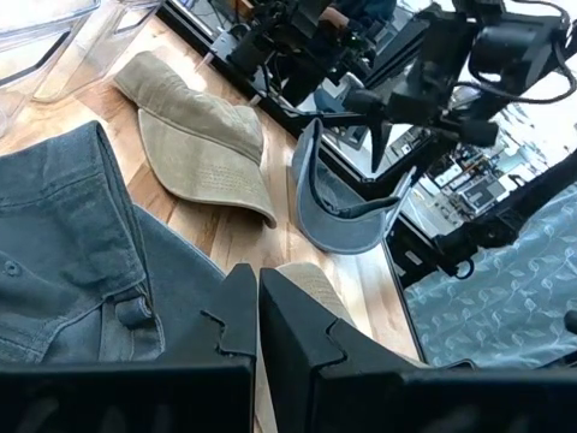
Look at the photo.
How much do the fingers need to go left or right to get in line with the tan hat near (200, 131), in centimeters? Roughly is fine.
5 centimeters left, roughly.

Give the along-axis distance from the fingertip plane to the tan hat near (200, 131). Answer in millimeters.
331 millimeters forward.

